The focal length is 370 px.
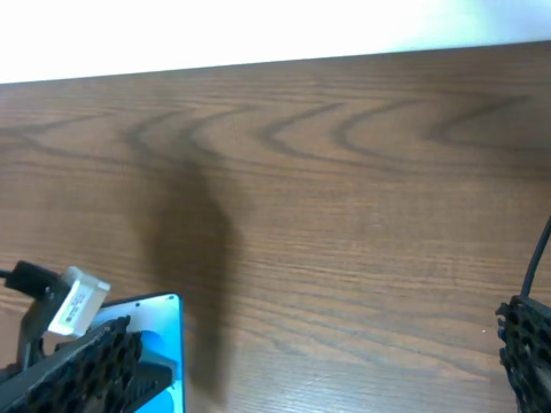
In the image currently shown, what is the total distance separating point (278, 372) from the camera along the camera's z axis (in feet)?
1.273

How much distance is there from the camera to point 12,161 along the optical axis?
590 millimetres

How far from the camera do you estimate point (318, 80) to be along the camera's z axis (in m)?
0.459

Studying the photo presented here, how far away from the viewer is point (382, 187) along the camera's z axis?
0.401 m

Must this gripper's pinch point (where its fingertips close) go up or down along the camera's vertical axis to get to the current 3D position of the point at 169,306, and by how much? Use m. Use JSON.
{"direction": "down", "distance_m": 0.052}

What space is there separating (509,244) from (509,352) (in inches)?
12.57

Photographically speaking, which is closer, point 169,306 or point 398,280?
point 169,306

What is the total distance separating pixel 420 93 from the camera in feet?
1.356

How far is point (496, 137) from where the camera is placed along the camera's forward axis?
0.375 metres

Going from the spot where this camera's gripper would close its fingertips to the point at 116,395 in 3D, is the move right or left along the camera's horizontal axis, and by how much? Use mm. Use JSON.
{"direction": "left", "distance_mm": 46}

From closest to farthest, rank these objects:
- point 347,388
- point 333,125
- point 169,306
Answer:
point 169,306, point 347,388, point 333,125

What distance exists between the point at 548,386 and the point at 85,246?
53.2cm

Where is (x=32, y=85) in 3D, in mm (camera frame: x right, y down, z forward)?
(-387, -194, 620)

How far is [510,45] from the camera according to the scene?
1.294 ft

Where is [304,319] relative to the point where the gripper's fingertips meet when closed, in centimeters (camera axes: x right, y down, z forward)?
(2.5, 8.5, 29.8)

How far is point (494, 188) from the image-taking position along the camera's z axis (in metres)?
0.364

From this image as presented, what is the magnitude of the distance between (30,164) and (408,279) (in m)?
0.555

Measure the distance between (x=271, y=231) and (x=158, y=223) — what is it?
150 mm

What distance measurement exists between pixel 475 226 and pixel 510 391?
1.052 feet

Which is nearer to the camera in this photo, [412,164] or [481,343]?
[481,343]

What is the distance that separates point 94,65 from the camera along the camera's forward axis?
0.561m

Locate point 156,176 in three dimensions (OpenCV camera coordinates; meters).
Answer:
(-0.154, -0.040, 0.499)

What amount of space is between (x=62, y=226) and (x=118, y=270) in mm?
117

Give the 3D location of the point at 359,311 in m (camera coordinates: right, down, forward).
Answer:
(0.087, 0.108, 0.377)

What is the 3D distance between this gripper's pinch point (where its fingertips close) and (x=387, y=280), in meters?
0.304

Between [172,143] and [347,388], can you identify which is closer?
[347,388]

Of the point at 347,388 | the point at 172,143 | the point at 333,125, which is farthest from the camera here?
the point at 172,143
